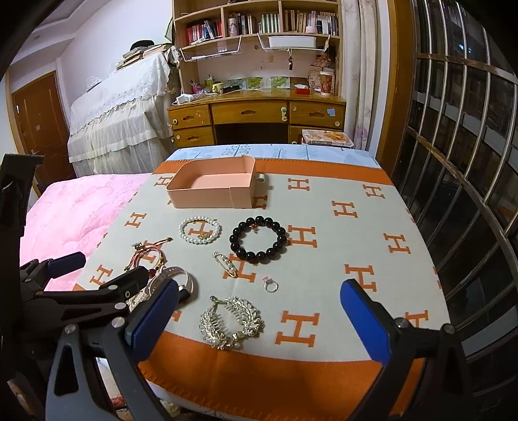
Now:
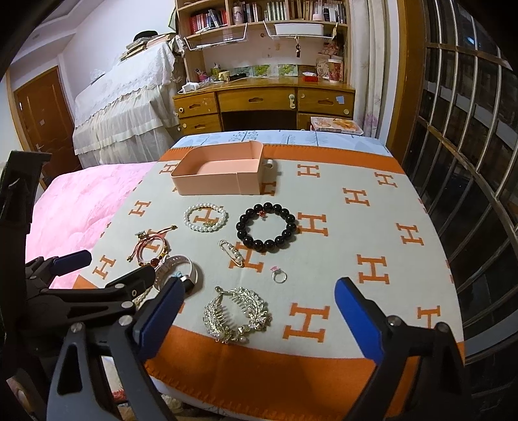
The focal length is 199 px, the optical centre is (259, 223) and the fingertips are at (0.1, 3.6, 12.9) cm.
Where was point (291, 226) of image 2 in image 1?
[282, 238]
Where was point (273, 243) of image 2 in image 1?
[265, 254]
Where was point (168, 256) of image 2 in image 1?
[165, 267]
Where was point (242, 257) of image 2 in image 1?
[235, 268]
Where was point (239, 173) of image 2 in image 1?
[232, 188]
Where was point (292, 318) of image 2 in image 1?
[283, 325]
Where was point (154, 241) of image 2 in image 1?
[150, 252]
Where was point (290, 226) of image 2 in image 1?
[281, 238]
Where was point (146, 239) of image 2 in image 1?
[142, 250]
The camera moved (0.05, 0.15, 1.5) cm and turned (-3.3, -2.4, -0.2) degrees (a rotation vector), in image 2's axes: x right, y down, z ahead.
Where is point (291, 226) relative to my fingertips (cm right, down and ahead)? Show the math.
In image 1: (282, 238)
Lens distortion: small
Without the rotation = (282, 238) rotated by (3.3, 2.4, 0.2) degrees = (290, 227)
Shift in x = 290 - 291 = -1 px, too small to triangulate
Estimated depth ≈ 28.3 cm
Right of the camera = (x - centre x) × depth / focal length = (291 - 259) × 28.3 / 199 = 4.6 cm
Down from the camera = (y - centre y) × depth / focal length = (226 - 223) × 28.3 / 199 = 0.4 cm
From the fingertips = (right, down, depth) - fingertips = (4.6, 0.4, 28.3) - (0.1, 3.6, 12.9) = (4.5, -3.2, 15.4) cm
Is that point where the fingertips would close? no
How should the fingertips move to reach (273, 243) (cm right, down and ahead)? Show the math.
In image 1: (265, 254)
Lens distortion: small
Without the rotation = (265, 254) rotated by (3.3, 2.4, 0.2) degrees = (273, 242)
Shift in y = 242 - 243 = -1 px, too small to triangulate
Estimated depth ≈ 26.8 cm
Right of the camera = (x - centre x) × depth / focal length = (273 - 259) × 26.8 / 199 = 1.9 cm
Down from the camera = (y - centre y) × depth / focal length = (243 - 223) × 26.8 / 199 = 2.7 cm
From the fingertips = (right, down, depth) - fingertips = (1.9, 2.7, 26.8) - (0.1, 3.6, 12.9) = (1.8, -0.9, 13.9) cm
Is that point where the fingertips would close? no
